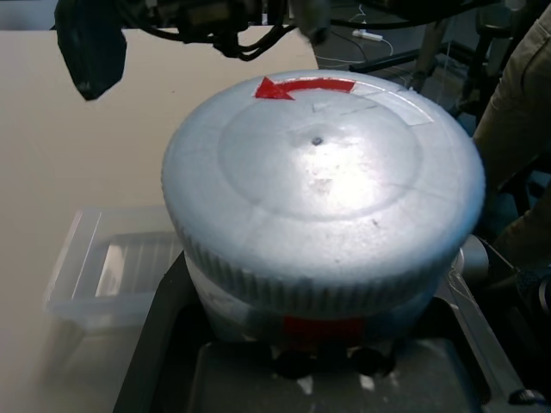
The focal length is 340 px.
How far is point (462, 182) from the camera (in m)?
0.061
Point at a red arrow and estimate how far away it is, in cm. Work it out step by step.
Pixel: (269, 89)
Edges: (257, 88), (352, 88)
Span in the image = 352 - 257 = 95 px
Actual span ≈ 2.3 cm
Depth = focal length × actual span / span in the image = 340 × 2.3 / 95 = 8.2 cm
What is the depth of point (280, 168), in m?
0.063
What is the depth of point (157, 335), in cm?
7.3
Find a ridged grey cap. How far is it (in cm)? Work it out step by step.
Pixel: (320, 202)
Edges: (164, 194), (483, 194)
Span in the image = 483 - 164 = 319 px
Actual span ≈ 5.9 cm
Depth = focal length × actual span / span in the image = 340 × 5.9 / 319 = 6.3 cm
